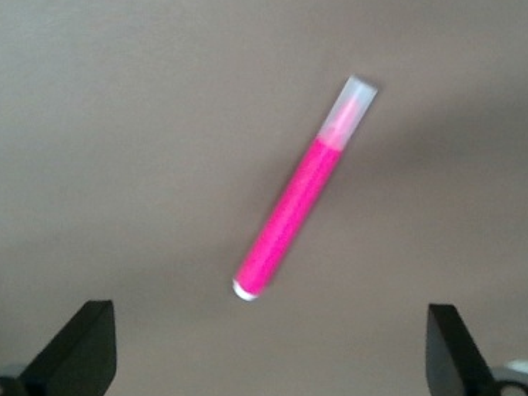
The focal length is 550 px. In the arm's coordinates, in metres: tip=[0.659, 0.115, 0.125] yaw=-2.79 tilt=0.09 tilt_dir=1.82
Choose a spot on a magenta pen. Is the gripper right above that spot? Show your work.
Magenta pen: pixel (317, 165)
Where the gripper would land: (292, 181)
Offset right in the picture ≈ 0.013 m
Offset up in the picture ≈ 0.010 m
Picture right, in the arm's axes = (cos(yaw), sin(yaw)) = (cos(-2.79), sin(-2.79)) = (-0.939, -0.344)
Picture up, in the arm's axes = (-sin(yaw), cos(yaw)) = (0.344, -0.939)
Move = offset right × picture right + offset up × picture up = 0.013 × (-0.939, -0.344) + 0.010 × (0.344, -0.939) = (-0.009, -0.014) m
Target = tip + move = (0.659, 0.115) + (-0.009, -0.014) = (0.650, 0.101) m
Distance to move = √((-0.009)² + (-0.014)²) = 0.017 m
Lined up (within 0.02 m)? 0.017 < 0.02, so yes
